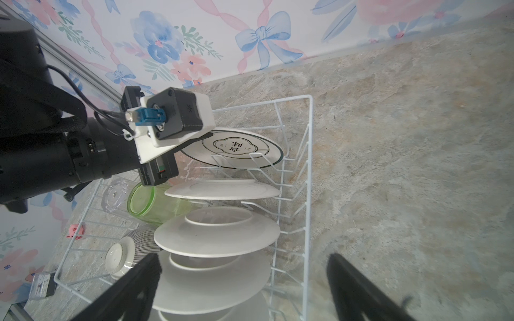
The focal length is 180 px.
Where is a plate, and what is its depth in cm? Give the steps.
Location: (223, 231)
Edges: (154, 235), (279, 228)
Apparent size = sqrt((279 - 154)**2 + (235 - 228)**2) = 125 px
Real size ~ 16.4 cm
Depth = focal length * real size / apparent size = 180 * 16.4 / 125 = 23.6 cm
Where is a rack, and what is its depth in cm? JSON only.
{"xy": [290, 174], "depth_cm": 34.9}
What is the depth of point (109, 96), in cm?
75.9
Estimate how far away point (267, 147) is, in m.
0.28
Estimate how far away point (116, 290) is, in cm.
6.8
